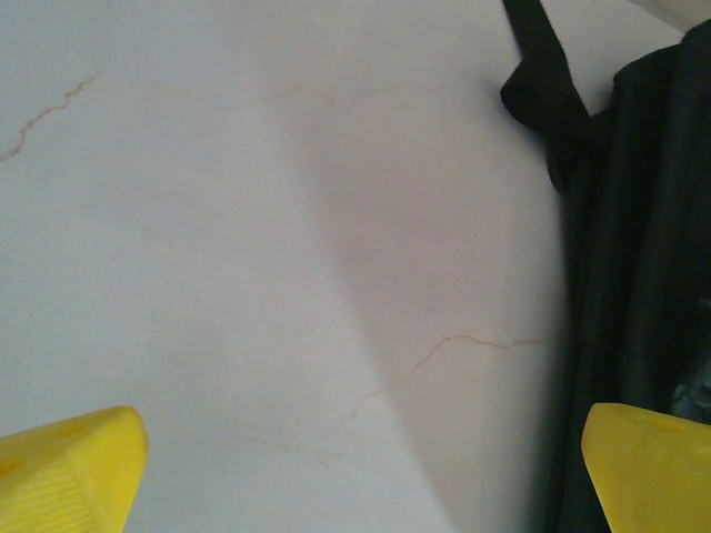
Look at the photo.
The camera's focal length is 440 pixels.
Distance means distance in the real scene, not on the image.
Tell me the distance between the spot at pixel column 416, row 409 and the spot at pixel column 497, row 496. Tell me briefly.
Around 65 mm, point to point.
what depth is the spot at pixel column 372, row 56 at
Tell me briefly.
Its depth is about 246 mm.
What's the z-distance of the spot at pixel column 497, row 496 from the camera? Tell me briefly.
It's roughly 224 mm from the lens.
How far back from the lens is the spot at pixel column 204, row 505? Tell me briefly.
It's about 178 mm away.
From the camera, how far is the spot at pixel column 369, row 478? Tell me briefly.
203 mm from the camera.
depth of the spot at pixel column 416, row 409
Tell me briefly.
About 217 mm.
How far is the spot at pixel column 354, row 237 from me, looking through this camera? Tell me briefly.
It's about 223 mm away.
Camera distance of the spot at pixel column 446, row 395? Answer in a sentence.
The spot at pixel column 446, row 395 sits about 224 mm away.
